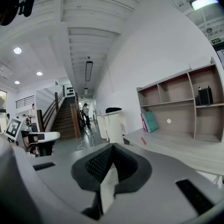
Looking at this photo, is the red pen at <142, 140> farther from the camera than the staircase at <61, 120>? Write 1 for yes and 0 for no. 0
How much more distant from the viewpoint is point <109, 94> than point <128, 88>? approximately 0.91 metres
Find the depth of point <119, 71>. approximately 1.35 metres
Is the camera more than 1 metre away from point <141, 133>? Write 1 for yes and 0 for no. 0
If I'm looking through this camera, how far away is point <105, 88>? approximately 2.35 metres
